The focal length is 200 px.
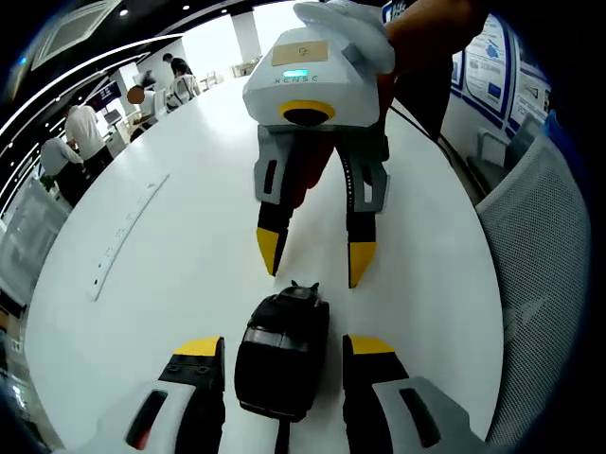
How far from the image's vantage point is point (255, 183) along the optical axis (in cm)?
16.4

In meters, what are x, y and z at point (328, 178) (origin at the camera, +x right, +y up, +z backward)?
(0.053, 0.088, -0.273)

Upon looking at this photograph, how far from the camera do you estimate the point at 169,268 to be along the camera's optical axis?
8.61 inches

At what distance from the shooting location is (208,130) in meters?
0.478

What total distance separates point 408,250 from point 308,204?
13.2cm

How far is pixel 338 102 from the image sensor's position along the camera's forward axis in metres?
0.076

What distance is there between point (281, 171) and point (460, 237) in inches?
9.14

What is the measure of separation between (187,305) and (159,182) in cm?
30.3

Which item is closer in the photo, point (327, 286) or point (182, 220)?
point (327, 286)

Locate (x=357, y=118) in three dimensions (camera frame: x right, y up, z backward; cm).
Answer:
(3.5, 6.4, -8.7)

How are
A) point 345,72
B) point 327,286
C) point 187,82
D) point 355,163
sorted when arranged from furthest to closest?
point 187,82
point 327,286
point 355,163
point 345,72

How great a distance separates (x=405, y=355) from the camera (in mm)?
134

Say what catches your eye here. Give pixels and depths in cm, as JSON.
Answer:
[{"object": "tape measure", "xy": [282, 355], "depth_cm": 7.7}]

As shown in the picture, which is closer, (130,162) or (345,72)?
(345,72)

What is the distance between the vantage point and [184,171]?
1.151 feet

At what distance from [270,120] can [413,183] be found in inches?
9.64

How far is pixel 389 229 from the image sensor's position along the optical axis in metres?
0.211

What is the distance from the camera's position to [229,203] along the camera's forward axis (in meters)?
0.268
